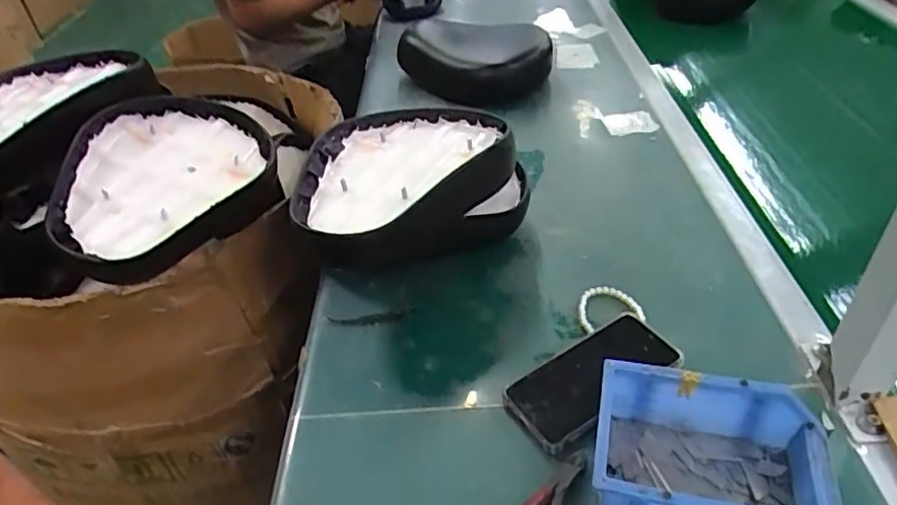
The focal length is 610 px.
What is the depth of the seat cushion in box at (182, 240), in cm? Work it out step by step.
Edge pixels: (49, 198), (282, 198)
Actual size across the line of sight ≈ 28.2 cm
Apparent size = 282 − 49 = 233 px
Depth = focal length × actual size ÷ apparent size = 610 × 28.2 ÷ 233 = 73.8 cm
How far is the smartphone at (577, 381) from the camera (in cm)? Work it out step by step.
Edge pixels: (522, 427), (654, 331)
Actual size across the line of sight ≈ 15.5 cm
Apparent size = √((654 − 522)² + (427 − 331)²) = 163 px
Depth = focal length × actual size ÷ apparent size = 610 × 15.5 ÷ 163 = 58.0 cm
